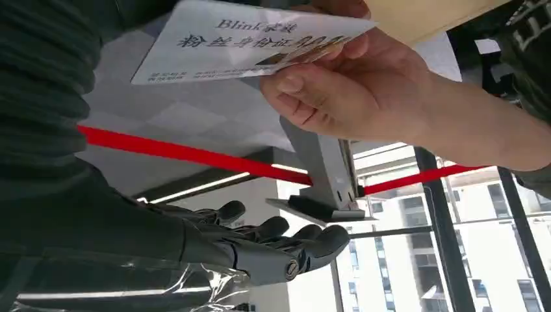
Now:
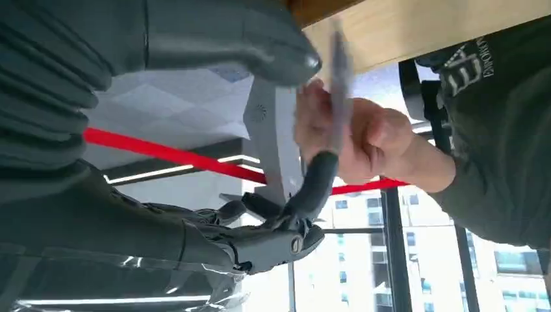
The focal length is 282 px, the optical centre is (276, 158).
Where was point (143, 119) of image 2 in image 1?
[175, 134]
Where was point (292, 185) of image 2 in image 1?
[340, 184]
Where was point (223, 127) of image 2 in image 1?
[252, 136]
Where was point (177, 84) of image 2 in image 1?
[207, 96]
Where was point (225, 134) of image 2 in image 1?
[256, 144]
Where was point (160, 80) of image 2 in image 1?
[191, 93]
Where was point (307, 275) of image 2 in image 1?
[348, 284]
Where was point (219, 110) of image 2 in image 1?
[248, 119]
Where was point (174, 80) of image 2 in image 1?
[204, 93]
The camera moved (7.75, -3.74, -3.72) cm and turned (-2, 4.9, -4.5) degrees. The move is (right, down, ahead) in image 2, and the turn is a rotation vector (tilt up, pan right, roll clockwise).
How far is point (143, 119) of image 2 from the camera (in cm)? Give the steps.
Match in image 1: (175, 134)
Lens distortion: small
Corrected for the turn = (175, 134) rotated by (2, -4.9, 4.5) degrees = (149, 114)
Parallax in x = 149 - 143 = 6 px, too small to triangulate
Depth ≈ 276.9 cm
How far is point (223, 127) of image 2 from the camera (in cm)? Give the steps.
Match in image 1: (252, 136)
Lens distortion: small
Corrected for the turn = (252, 136) rotated by (2, -4.9, 4.5) degrees = (230, 123)
Parallax in x = 230 - 223 = 7 px, too small to triangulate
Depth ≈ 302.2 cm
